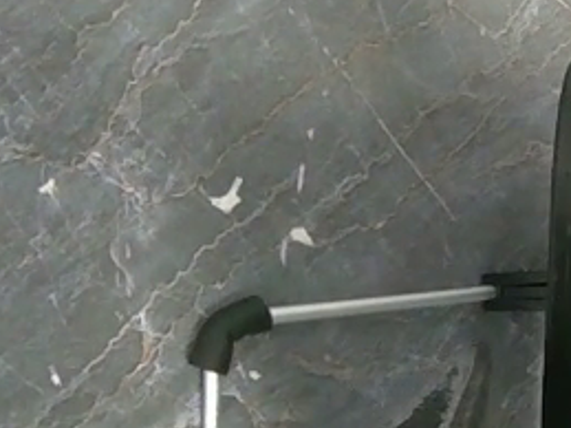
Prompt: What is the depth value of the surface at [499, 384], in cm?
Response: ~32.9 cm

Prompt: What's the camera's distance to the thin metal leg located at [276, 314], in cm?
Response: ~28.7 cm

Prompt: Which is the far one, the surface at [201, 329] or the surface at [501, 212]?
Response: the surface at [501, 212]

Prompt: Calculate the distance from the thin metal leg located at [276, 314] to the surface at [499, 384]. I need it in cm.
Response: ~9.2 cm

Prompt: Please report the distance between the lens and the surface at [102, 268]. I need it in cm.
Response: ~26.7 cm

